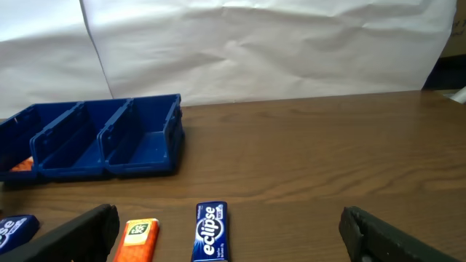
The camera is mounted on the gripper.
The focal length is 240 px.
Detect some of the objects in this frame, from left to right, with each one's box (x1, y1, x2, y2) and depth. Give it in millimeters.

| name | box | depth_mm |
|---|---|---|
| blue plastic bin | [0, 102, 76, 182] | 422 |
| blue eclipse gum pack | [0, 215, 39, 254] | 278 |
| blue plastic bin | [31, 99, 129, 180] | 410 |
| blue plastic bin | [99, 95, 184, 175] | 494 |
| orange tic tac box | [114, 218, 159, 262] | 262 |
| blue eclipse gum pack | [191, 202, 229, 262] | 249 |

